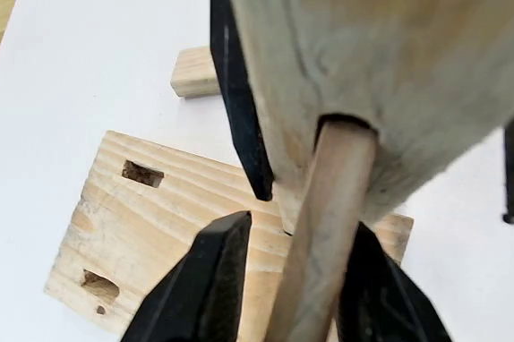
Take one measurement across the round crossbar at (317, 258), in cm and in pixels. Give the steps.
Actual size ≈ 1.2 cm
Edge pixels: (288, 251), (346, 266)
Size in the image = √((346 − 288)² + (266 − 251)²) = 60 px
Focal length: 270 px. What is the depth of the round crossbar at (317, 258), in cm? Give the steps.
Depth = focal length × actual size ÷ size in the image = 270 × 1.2 ÷ 60 = 5.4 cm
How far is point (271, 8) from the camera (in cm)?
4.5
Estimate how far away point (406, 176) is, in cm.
7.5
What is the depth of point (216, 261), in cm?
6.6
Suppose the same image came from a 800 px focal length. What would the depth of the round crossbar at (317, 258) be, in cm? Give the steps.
Depth = focal length × actual size ÷ size in the image = 800 × 1.2 ÷ 60 = 16.0 cm
